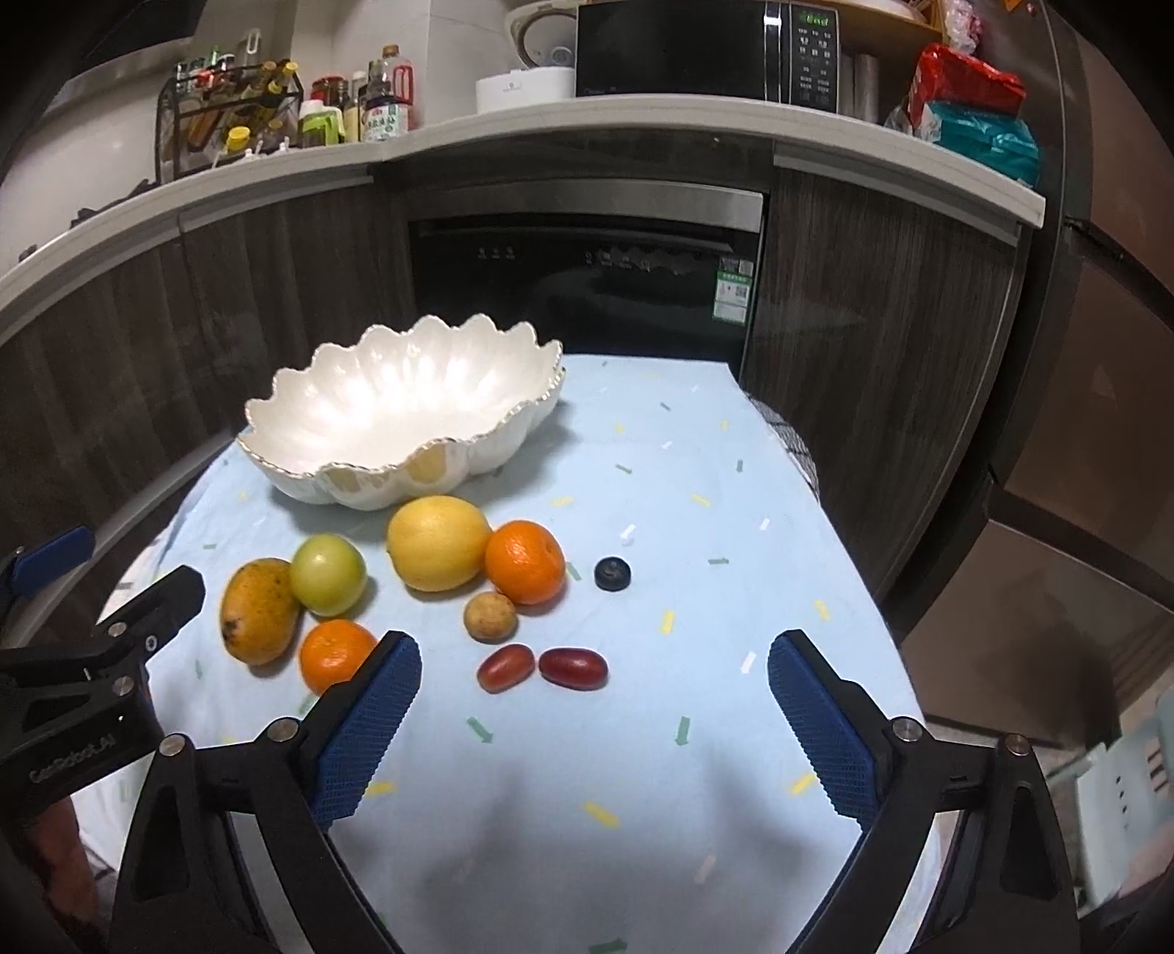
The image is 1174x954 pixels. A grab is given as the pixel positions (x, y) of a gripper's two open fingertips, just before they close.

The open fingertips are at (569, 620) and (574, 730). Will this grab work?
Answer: Yes

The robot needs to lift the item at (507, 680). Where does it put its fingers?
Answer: [[455, 666], [632, 666]]

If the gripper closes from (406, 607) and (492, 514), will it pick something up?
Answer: Yes

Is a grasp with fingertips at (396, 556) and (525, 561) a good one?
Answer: No

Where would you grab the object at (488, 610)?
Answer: [[415, 608], [495, 518]]

